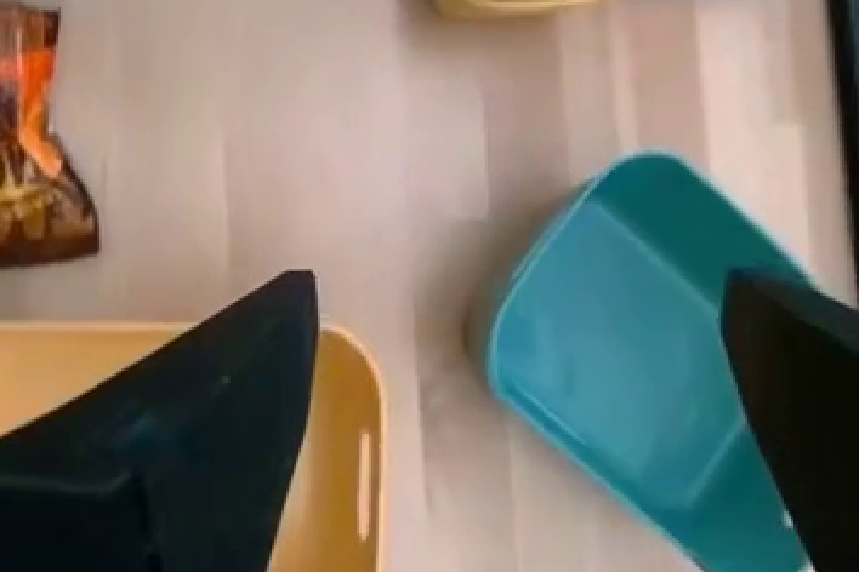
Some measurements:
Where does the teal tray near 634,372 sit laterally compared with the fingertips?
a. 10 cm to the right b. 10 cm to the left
a.
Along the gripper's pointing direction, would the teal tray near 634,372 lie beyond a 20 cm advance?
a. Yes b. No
a.
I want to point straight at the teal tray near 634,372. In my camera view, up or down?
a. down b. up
a.
